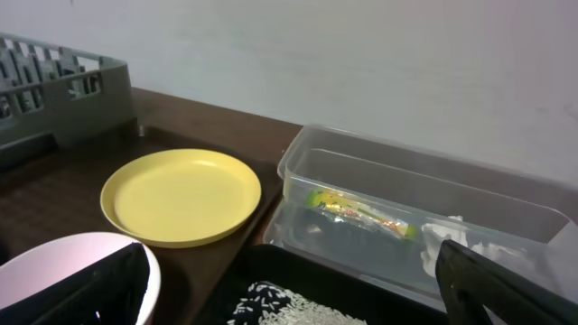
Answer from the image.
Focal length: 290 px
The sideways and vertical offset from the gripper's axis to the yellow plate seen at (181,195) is 13.5 cm left and 12.4 cm down.
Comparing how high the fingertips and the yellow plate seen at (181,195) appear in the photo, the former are lower.
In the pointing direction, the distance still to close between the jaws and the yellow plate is 25.0 cm.
